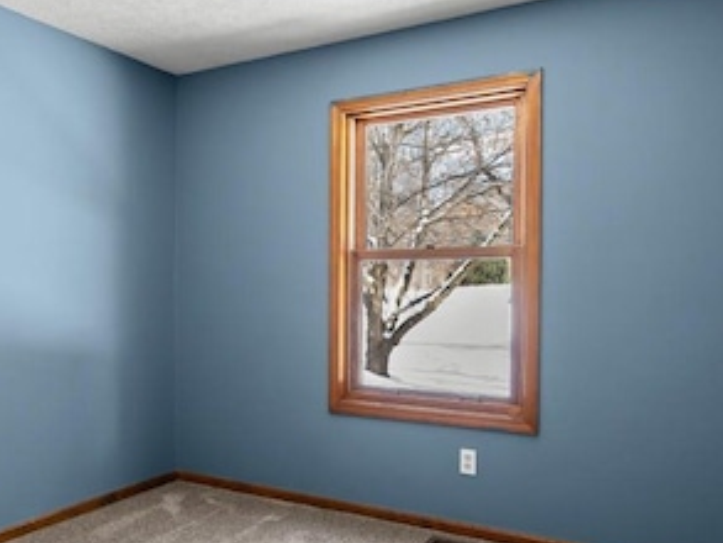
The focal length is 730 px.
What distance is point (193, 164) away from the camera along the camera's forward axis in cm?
424

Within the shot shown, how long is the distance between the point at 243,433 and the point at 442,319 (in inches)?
50.0

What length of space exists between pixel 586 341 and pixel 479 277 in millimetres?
577

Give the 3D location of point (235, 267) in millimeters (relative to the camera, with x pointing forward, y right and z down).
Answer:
(4109, -729, -20)

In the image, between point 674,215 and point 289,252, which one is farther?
point 289,252

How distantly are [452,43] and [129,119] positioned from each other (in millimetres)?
1722

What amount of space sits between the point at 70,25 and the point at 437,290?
2.24 meters

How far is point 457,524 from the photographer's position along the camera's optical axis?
3.56 metres

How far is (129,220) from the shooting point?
3.90 metres

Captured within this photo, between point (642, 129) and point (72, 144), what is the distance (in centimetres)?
257

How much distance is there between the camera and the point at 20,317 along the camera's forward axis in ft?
10.4

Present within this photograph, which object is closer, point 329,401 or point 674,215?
point 674,215

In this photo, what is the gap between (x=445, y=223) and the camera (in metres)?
3.80

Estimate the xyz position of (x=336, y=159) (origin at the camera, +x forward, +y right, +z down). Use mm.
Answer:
(3899, -155, -582)

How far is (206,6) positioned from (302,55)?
0.80 metres

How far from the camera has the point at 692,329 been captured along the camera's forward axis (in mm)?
3223

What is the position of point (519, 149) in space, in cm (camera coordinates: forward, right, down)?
(359, 68, -55)

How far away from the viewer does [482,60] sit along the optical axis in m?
3.59

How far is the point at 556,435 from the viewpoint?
3.42 meters

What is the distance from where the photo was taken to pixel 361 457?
378 centimetres

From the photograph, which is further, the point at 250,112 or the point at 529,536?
the point at 250,112
